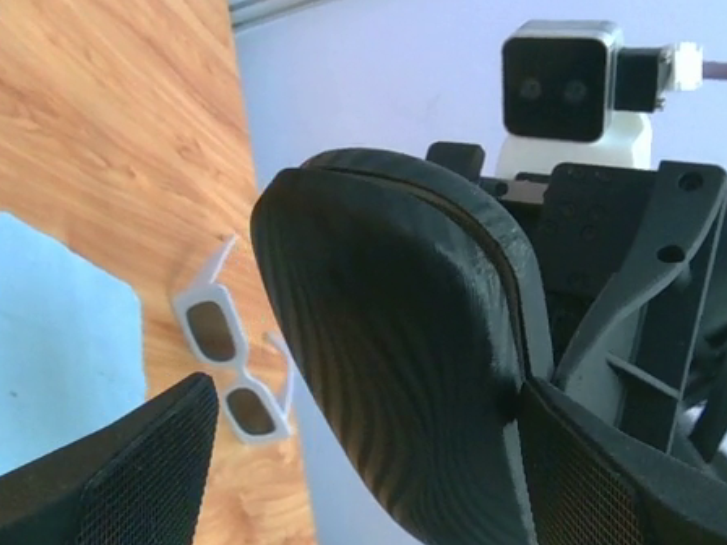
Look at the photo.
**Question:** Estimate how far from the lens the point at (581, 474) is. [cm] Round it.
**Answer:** 10 cm.

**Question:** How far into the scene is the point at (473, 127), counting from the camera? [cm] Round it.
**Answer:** 79 cm.

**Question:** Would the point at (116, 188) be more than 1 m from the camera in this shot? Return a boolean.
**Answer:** False

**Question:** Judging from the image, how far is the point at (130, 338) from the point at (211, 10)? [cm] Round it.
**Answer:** 46 cm.

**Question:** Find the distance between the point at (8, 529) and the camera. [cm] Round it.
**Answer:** 7 cm.

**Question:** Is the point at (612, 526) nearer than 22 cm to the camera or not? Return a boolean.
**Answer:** True

